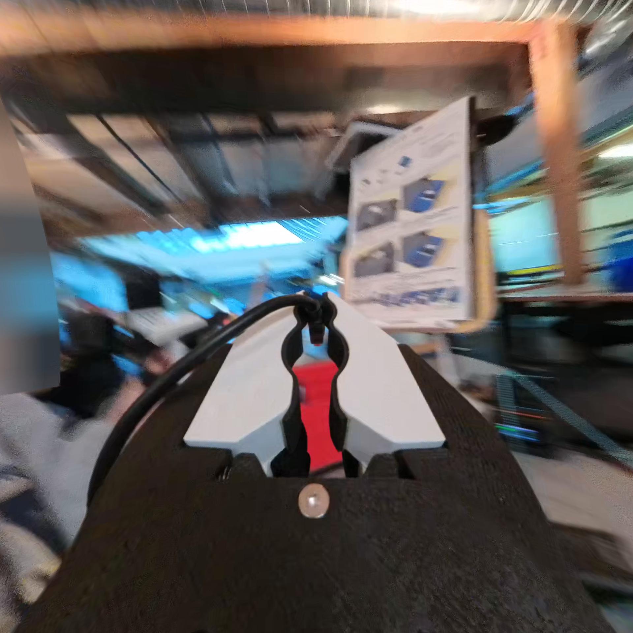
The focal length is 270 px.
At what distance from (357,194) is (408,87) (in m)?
2.54

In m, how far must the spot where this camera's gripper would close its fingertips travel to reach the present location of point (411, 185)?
0.55

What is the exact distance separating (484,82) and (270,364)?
3590mm

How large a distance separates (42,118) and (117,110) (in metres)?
0.57

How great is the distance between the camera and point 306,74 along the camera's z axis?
224.1 cm

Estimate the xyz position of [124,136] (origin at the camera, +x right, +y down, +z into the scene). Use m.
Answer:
(-2.481, -2.319, 3.430)

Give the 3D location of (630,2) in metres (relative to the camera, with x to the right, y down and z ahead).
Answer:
(2.120, -2.123, 1.795)

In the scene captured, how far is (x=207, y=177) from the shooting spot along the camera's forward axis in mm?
4892

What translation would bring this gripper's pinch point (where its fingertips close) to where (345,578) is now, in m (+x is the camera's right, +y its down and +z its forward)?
(0.005, 0.054, -0.112)

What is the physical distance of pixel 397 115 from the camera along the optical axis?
2.57 m

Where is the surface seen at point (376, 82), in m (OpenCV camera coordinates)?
(0.539, -2.086, 2.365)

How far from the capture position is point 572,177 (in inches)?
86.73

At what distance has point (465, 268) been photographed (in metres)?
0.48

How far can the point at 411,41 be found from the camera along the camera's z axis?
2.11 metres

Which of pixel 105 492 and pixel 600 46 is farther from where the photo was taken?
pixel 600 46

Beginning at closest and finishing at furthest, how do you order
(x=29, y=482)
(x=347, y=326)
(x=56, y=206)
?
(x=347, y=326) → (x=29, y=482) → (x=56, y=206)

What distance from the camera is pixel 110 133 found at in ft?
10.74

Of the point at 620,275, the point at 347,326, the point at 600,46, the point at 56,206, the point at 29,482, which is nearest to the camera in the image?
the point at 347,326

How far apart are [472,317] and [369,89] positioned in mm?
2800

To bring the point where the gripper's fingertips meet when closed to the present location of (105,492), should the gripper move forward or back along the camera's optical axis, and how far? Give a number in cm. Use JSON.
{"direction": "back", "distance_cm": 9.8}

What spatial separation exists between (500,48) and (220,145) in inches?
139.30

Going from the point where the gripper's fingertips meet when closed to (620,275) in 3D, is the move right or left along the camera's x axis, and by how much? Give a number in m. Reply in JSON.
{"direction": "right", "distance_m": 1.537}

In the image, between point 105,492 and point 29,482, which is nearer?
point 105,492

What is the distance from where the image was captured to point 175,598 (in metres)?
0.04

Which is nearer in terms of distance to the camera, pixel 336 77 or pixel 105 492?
pixel 105 492

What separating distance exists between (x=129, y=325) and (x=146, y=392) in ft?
0.94

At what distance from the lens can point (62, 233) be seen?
4873 millimetres
